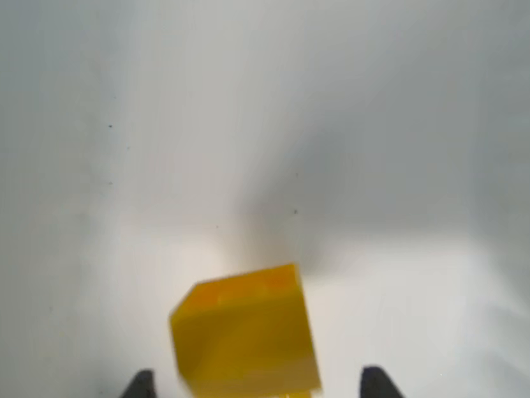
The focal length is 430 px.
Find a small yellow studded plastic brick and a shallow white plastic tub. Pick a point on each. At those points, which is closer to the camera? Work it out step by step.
Small yellow studded plastic brick: at (243, 335), depth ≈ 11.1 cm
Shallow white plastic tub: at (492, 75), depth ≈ 15.7 cm
Comparison: 11.1 < 15.7
Closer: small yellow studded plastic brick
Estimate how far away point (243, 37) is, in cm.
15.7
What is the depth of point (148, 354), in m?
0.150
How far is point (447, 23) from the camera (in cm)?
15.9
